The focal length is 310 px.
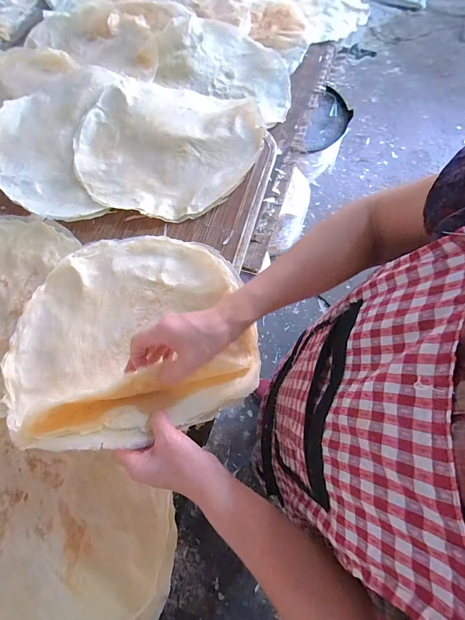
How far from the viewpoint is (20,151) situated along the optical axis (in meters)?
0.566

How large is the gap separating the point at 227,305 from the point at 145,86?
56.6 cm

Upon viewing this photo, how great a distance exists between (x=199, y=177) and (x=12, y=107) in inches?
15.78

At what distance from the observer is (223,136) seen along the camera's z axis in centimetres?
58.3

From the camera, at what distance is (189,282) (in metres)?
0.484

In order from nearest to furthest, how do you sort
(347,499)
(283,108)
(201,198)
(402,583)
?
(402,583) → (347,499) → (201,198) → (283,108)

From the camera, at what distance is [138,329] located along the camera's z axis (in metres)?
0.466

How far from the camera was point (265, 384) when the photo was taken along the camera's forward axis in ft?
3.885

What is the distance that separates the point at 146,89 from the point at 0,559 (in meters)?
0.808

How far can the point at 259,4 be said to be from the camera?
2.473 feet

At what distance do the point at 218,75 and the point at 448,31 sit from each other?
6.974ft

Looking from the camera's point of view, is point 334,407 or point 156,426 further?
point 156,426

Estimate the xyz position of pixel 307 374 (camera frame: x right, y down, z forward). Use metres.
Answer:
(0.080, 0.070, 0.337)

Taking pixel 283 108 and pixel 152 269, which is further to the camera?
pixel 283 108

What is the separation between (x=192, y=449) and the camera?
30.7cm

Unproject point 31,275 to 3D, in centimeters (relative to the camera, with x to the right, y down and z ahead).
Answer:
(-33.9, -5.8, 50.2)

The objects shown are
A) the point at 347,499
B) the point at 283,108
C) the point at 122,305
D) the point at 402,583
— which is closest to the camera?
the point at 402,583

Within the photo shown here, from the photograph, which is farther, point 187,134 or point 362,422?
point 187,134

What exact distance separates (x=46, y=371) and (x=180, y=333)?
0.251m

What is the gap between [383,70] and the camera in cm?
184.9

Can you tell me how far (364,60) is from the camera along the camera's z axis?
73.72 inches

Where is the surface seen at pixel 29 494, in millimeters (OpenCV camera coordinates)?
(-267, 242, 393)

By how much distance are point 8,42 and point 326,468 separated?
1073mm
